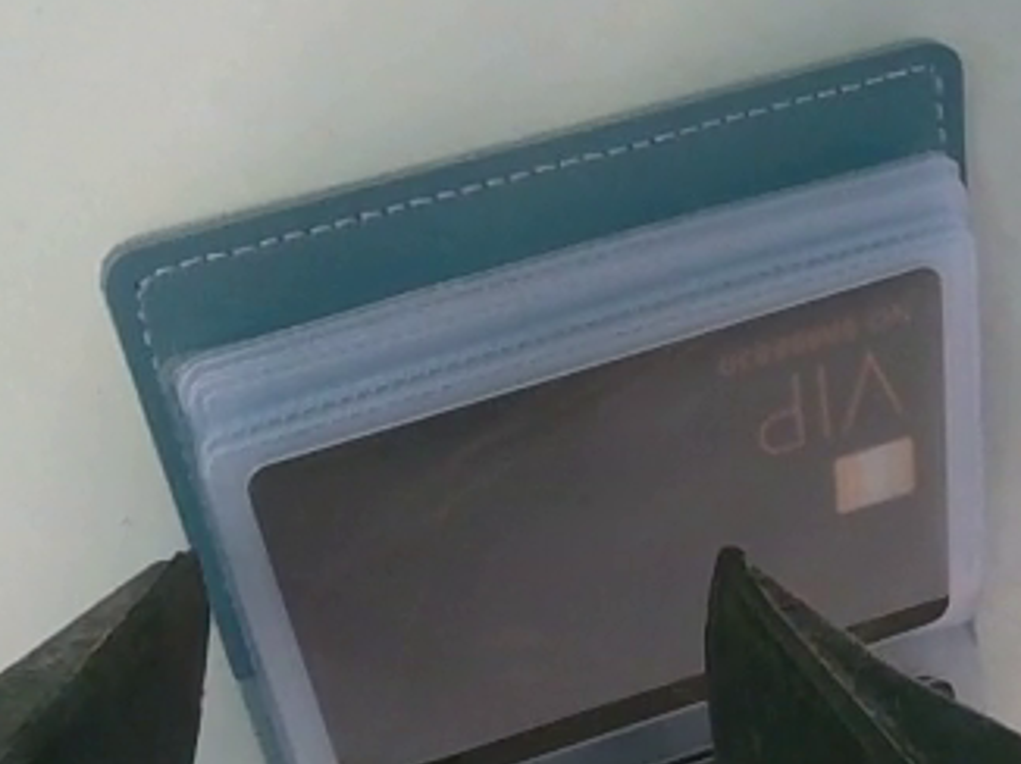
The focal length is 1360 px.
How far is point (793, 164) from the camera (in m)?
0.16
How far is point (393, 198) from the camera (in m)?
0.15
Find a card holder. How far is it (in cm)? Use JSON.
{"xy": [568, 361], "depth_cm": 15.4}
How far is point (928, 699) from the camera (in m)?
0.10
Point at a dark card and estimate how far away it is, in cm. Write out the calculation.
Position in the image: (496, 540)
Opposite edges: (298, 644), (943, 448)
Size in the image = sqrt((943 - 298)^2 + (644 - 448)^2) = 674 px
True size: about 8.5 cm
Distance = focal length * true size / size in the image = 1360 * 8.5 / 674 = 17.2 cm
